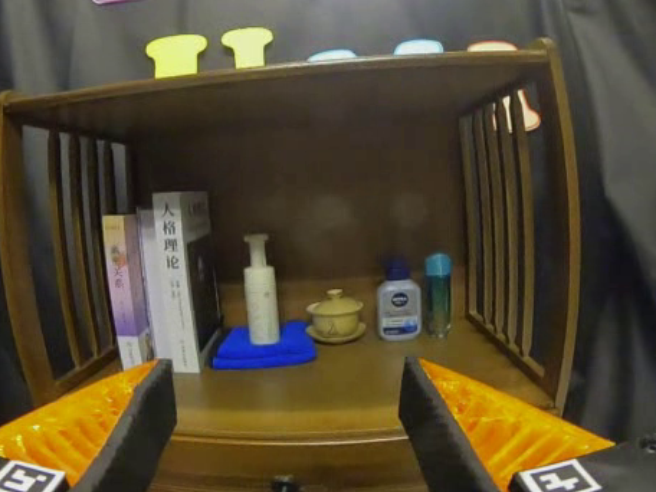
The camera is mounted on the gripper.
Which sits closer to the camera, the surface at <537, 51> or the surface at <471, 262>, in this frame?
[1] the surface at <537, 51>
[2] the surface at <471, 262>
[1]
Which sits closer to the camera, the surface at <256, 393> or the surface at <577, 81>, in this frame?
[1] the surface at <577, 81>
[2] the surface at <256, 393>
[2]
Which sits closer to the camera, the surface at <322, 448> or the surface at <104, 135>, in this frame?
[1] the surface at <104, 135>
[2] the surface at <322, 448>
[2]
